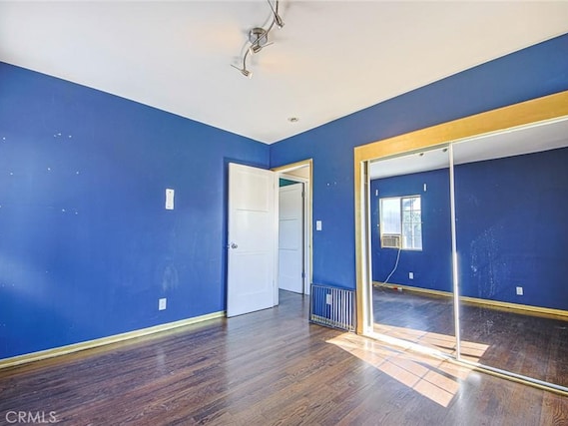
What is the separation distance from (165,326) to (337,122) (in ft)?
11.3

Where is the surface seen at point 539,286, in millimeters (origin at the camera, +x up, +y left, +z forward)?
(-1020, -3535, 3740)

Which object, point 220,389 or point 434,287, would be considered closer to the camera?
point 220,389

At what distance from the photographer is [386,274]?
4.86 m

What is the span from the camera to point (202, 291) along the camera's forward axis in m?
3.73

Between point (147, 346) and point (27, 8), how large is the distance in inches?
118

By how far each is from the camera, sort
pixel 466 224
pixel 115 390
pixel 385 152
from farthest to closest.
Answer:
pixel 466 224
pixel 385 152
pixel 115 390

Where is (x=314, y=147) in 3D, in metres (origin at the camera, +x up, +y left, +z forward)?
(0.96, -0.45, 3.96)

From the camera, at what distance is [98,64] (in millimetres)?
2501

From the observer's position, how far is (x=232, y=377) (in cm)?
225

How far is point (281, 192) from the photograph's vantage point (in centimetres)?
570

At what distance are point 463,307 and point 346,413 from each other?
3115mm

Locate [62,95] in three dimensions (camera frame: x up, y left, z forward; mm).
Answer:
(1186, 2229, 2754)

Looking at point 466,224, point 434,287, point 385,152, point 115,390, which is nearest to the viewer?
point 115,390

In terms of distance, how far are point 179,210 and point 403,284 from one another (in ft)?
13.3

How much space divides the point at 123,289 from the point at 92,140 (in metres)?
1.66

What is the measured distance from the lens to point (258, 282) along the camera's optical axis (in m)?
4.20

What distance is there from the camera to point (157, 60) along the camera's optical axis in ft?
7.96

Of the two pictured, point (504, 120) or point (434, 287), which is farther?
point (434, 287)

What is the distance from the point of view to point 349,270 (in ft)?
11.2

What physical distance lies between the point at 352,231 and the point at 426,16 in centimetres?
220

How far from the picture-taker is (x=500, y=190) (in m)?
3.97

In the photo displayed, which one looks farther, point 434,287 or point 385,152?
point 434,287
